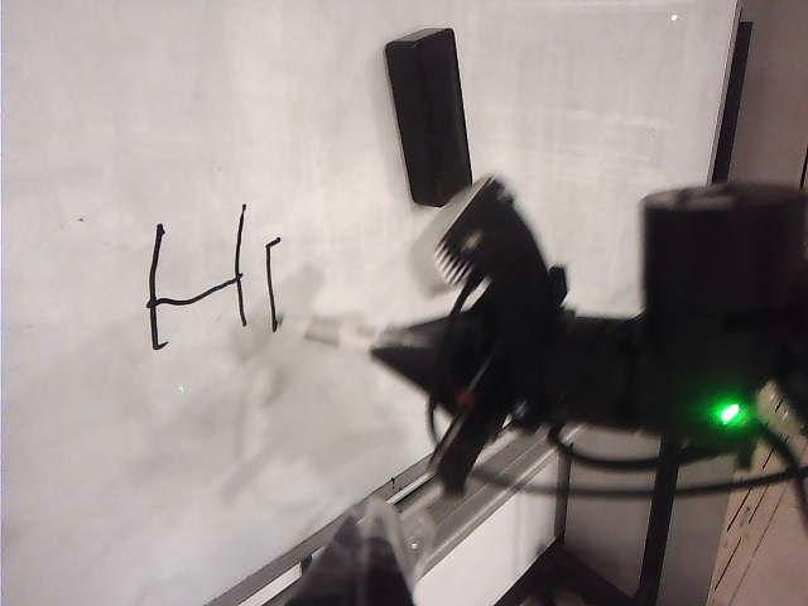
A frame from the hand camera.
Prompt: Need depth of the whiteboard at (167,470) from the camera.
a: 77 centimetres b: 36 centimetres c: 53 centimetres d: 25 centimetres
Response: b

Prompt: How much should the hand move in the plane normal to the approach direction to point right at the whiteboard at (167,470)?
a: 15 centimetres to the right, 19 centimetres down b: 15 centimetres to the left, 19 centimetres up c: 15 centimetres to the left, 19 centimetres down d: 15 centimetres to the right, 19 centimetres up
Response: c

